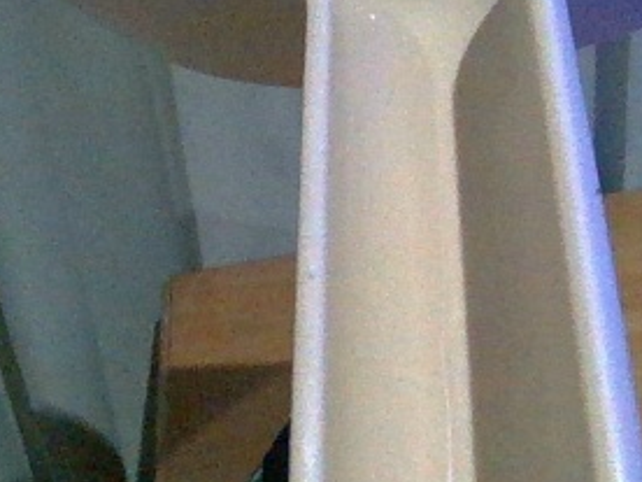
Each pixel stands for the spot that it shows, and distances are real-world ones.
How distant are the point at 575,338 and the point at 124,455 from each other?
31.75 inches

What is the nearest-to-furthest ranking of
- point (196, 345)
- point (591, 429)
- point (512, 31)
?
point (591, 429)
point (512, 31)
point (196, 345)

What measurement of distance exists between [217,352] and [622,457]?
64.7 cm

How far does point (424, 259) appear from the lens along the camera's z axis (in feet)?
0.361

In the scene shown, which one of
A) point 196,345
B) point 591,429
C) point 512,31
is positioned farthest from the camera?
point 196,345

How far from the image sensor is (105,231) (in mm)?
777

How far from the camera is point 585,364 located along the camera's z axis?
0.243ft

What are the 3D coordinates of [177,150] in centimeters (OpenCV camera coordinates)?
(-11.9, -7.6, 78.4)

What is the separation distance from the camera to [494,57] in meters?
0.105

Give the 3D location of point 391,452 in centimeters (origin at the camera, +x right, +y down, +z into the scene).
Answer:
(0.7, 2.1, 9.1)

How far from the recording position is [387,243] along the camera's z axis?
0.340ft

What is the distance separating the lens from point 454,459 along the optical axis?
0.332ft

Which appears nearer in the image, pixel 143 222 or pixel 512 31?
pixel 512 31

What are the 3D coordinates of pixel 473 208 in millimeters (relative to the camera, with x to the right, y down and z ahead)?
(18, -4, 108)

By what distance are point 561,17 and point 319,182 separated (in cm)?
2.9

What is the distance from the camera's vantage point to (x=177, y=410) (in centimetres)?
64.2

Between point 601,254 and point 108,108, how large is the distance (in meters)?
0.707

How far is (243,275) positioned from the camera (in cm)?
81.4

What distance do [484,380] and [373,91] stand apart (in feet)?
0.115

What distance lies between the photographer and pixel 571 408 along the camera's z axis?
7.6 centimetres

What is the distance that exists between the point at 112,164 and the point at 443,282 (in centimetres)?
68.4
